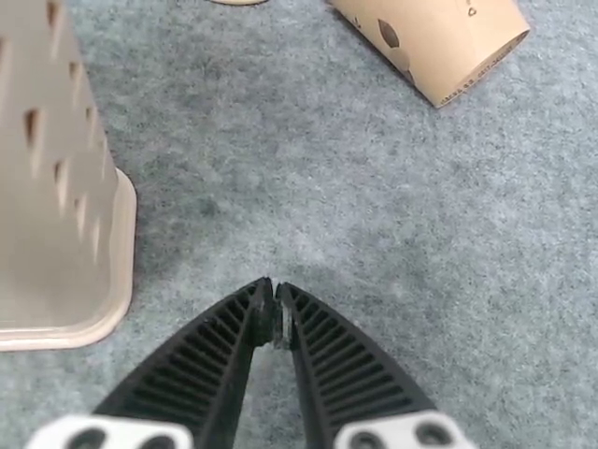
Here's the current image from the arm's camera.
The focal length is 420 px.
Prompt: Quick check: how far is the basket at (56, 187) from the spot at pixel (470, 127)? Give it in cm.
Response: 20.4 cm

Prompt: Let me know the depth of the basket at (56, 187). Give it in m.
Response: 0.093 m

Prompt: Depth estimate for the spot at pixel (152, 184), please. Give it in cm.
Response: 18.2 cm

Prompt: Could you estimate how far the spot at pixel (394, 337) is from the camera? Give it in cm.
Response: 17.6 cm

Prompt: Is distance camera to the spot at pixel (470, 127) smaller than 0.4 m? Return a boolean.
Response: True

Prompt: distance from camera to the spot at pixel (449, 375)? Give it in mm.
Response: 175 mm

